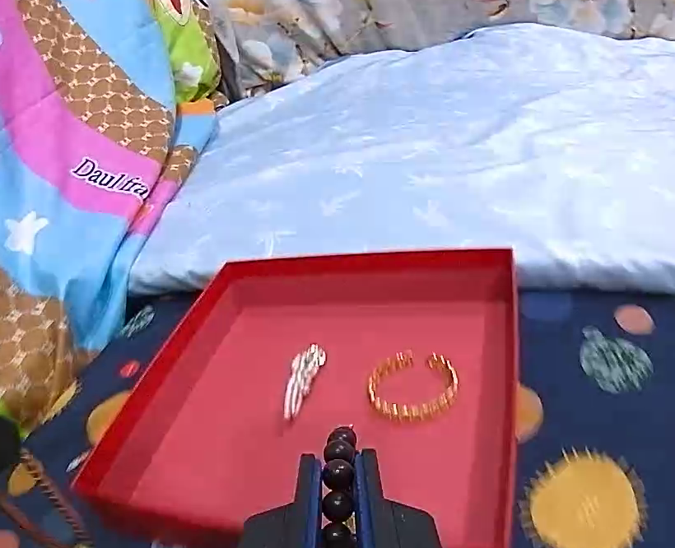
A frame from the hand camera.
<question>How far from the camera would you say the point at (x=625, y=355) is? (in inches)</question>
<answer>12.2in.</answer>
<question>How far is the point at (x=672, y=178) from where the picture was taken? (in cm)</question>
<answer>44.9cm.</answer>
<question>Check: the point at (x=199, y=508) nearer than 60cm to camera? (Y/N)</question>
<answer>Y.</answer>
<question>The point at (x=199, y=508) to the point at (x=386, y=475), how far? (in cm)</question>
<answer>11.7cm.</answer>
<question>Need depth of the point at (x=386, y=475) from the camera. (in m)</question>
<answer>0.275m.</answer>
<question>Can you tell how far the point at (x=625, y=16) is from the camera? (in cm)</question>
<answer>86.1cm.</answer>
